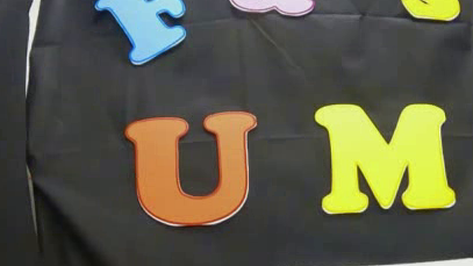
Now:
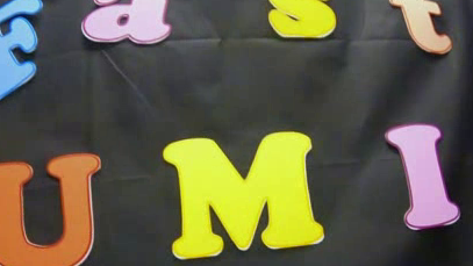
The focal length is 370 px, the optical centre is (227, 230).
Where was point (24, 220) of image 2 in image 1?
[179, 171]
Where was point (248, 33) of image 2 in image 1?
[384, 12]
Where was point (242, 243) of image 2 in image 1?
[384, 202]
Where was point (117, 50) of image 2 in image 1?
[265, 20]
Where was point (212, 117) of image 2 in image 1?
[357, 86]
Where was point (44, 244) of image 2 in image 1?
[199, 195]
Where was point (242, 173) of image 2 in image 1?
[386, 138]
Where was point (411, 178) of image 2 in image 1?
out of view
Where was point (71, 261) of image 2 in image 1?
[225, 212]
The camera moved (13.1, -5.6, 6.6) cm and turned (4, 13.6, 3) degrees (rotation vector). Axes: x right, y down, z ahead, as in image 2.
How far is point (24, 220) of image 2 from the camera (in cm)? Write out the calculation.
Match in image 1: (179, 171)
Lens distortion: too large to triangulate
Depth by eye ≈ 71.3 cm
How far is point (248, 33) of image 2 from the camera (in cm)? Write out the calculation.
Match in image 1: (384, 12)
Lens distortion: too large to triangulate
Depth by eye ≈ 78.2 cm
